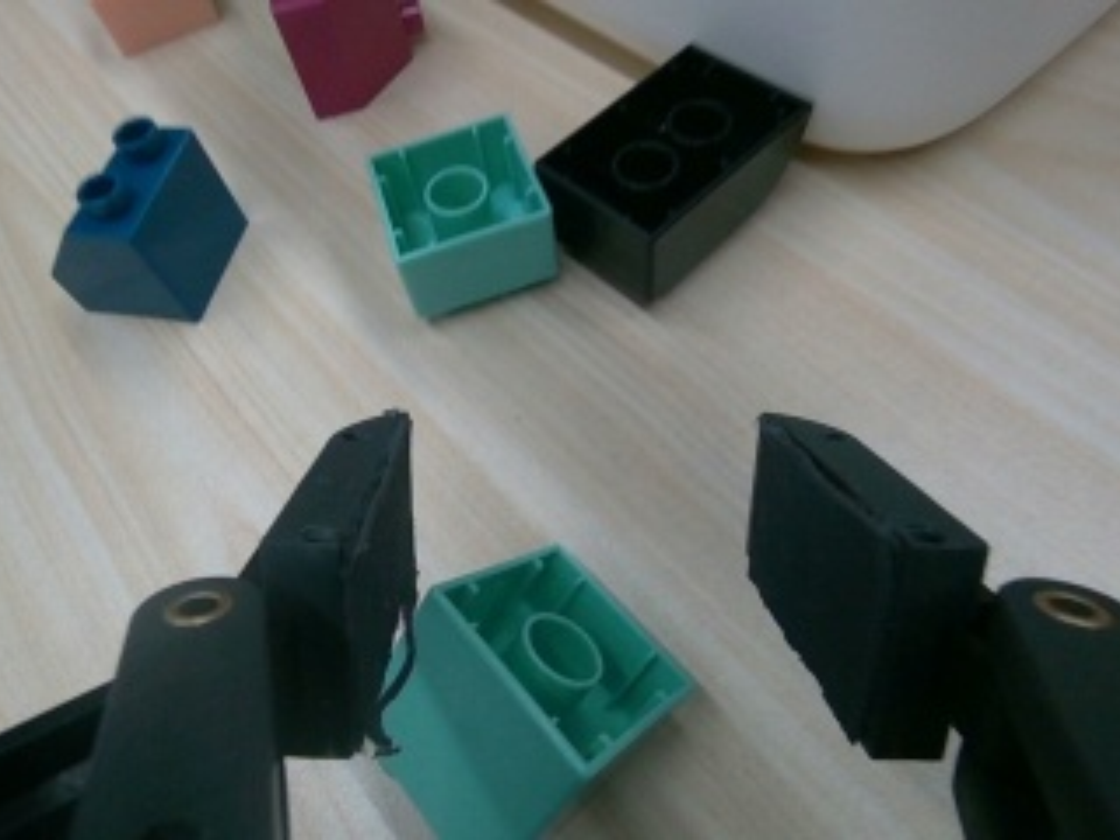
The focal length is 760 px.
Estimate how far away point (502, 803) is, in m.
0.103
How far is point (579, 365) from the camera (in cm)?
15.5
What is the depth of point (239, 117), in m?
0.208
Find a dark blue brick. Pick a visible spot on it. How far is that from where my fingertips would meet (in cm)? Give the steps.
Where the fingertips would meet: pixel (577, 463), depth: about 11.2 cm
Dark blue brick: pixel (155, 232), depth: about 15.6 cm
Ahead = object depth - fingertip depth = 15.6 - 11.2 = 4.4 cm
Right of the fingertips: about -8.3 cm
Down from the fingertips: about -4.5 cm
Straight-line distance = sqrt(ahead^2 + right^2 + down^2) = sqrt(4.4^2 + (-8.3)^2 + (-4.5)^2) = 10.4 cm
